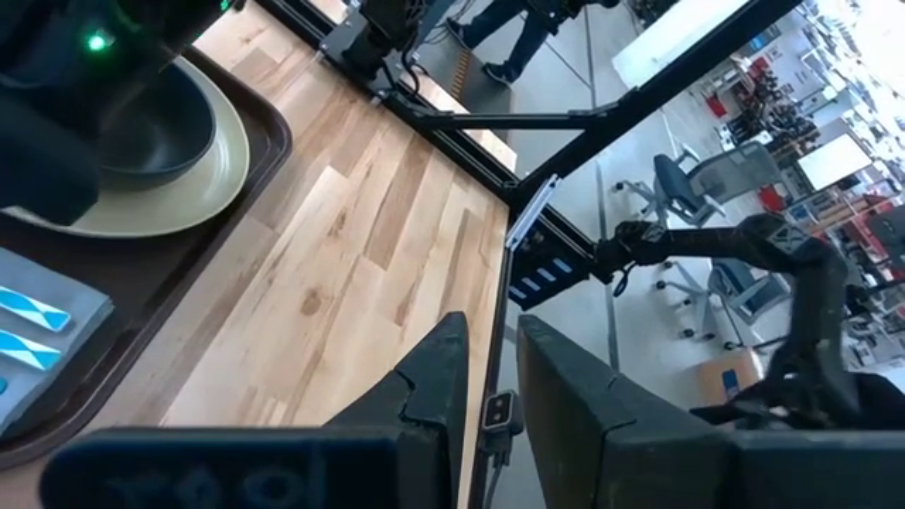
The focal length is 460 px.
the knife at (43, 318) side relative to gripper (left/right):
left
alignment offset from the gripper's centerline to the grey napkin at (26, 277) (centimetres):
left by 32.9 / down by 7.3
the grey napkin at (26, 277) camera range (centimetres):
33.6
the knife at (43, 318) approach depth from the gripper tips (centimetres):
19.7
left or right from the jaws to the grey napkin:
left
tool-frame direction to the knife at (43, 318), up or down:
down
